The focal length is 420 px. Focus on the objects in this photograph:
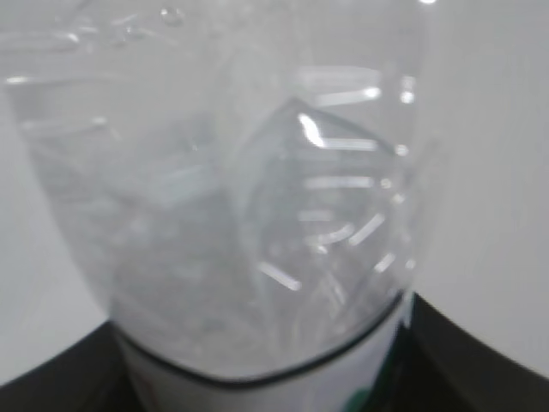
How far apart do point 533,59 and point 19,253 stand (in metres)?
0.441

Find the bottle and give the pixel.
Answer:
(241,197)

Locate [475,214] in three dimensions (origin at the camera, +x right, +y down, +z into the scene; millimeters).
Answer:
(160, 19, 341)

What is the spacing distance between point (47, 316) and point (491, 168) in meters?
0.347

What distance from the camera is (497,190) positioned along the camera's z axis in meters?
0.345

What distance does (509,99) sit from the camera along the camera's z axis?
0.364 m

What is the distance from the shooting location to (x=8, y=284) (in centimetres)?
28.1

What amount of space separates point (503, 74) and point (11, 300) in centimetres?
42.0

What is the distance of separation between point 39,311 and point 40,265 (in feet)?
0.097

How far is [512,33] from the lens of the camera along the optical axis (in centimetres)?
38.4

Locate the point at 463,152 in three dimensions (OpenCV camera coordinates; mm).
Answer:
(154, -31, 348)

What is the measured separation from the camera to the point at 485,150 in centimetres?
34.9

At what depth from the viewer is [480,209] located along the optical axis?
0.343 meters

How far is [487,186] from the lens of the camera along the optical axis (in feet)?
1.137

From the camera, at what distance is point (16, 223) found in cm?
29.3
